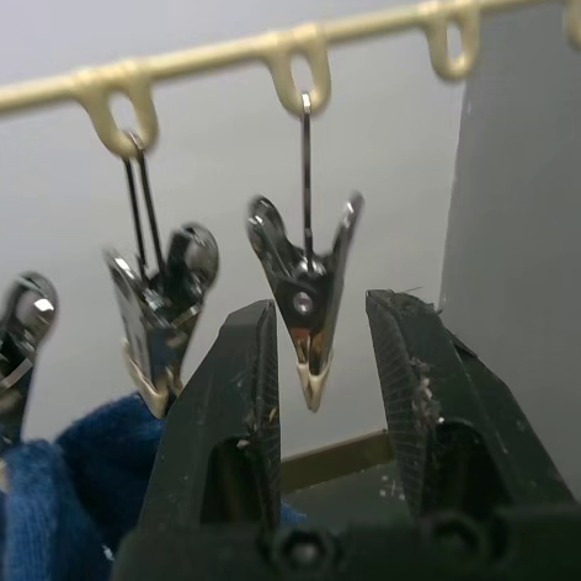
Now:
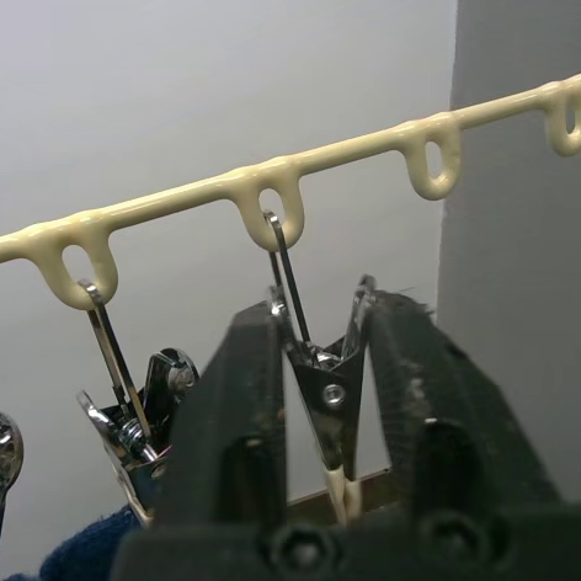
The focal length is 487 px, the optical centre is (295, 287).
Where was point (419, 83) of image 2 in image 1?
hidden
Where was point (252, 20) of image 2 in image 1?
out of view
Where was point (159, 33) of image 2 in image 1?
out of view
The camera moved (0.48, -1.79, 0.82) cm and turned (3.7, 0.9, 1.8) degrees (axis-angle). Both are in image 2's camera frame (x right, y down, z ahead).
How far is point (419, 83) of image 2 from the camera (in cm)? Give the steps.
Match in image 1: hidden, so can't triangulate
Depth ≈ 80.4 cm
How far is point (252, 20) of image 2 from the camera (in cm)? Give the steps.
Match in image 1: out of view, so can't triangulate
Depth ≈ 67.9 cm
